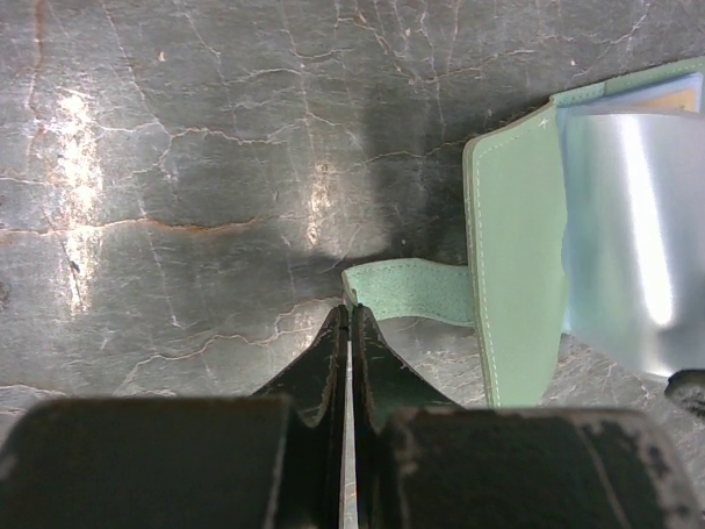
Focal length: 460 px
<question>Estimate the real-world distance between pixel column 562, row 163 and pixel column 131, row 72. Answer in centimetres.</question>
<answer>14.3</answer>
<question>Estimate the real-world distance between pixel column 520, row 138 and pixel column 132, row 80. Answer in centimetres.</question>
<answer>10.9</answer>
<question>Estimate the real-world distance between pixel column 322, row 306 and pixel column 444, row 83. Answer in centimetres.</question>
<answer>8.7</answer>
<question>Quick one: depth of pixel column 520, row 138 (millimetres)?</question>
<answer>131</answer>
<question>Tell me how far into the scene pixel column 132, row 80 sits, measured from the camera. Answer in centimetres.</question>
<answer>12.2</answer>
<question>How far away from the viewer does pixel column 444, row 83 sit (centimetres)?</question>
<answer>15.2</answer>
